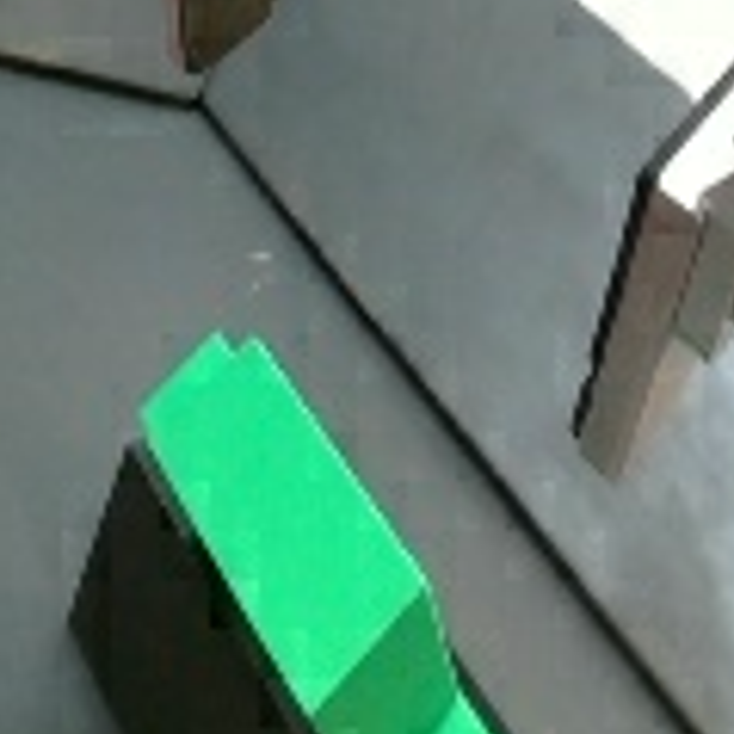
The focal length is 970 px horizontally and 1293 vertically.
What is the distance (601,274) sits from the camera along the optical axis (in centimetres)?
48.3

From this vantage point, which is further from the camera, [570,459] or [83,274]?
[570,459]

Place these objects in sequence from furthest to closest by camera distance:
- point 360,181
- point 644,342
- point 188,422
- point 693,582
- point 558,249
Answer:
point 360,181
point 558,249
point 693,582
point 188,422
point 644,342

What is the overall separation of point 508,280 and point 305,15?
0.646ft

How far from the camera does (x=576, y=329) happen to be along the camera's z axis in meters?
0.473

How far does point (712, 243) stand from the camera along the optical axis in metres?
0.101

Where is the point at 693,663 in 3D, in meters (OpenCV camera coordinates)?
(0.135, 0.092, 0.401)

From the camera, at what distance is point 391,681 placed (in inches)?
7.74

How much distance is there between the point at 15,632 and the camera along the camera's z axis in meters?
0.254

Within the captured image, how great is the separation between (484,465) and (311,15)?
0.251 m

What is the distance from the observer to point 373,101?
0.555 metres

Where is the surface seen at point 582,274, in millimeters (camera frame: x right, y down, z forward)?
(107, -34, 484)

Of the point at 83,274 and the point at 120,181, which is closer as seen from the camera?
the point at 83,274

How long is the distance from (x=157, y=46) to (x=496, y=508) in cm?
27.9

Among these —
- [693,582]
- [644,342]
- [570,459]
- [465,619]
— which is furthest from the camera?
[570,459]

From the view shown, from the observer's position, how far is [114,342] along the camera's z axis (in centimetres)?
37.2

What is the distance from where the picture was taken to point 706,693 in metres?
0.395

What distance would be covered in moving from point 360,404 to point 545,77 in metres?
0.192

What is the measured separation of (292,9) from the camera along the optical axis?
597 mm

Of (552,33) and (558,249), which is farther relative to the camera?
(552,33)

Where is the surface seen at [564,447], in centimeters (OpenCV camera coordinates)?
(9.1, 2.8, 45.1)

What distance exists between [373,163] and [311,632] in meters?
0.373

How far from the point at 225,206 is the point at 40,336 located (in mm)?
179
